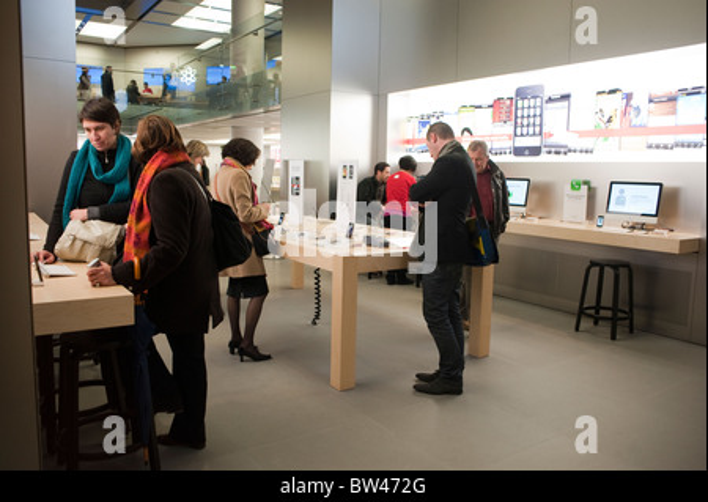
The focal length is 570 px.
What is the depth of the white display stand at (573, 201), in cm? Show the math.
Edge pixels: (581, 183), (580, 223)
Actual size ~ 38.9 cm
Size in pixels = sqrt((581 - 580)**2 + (223 - 183)**2) = 40 px
Distance from the camera = focal length * actual size / size in pixels = 570 * 38.9 / 40 = 554.3 cm
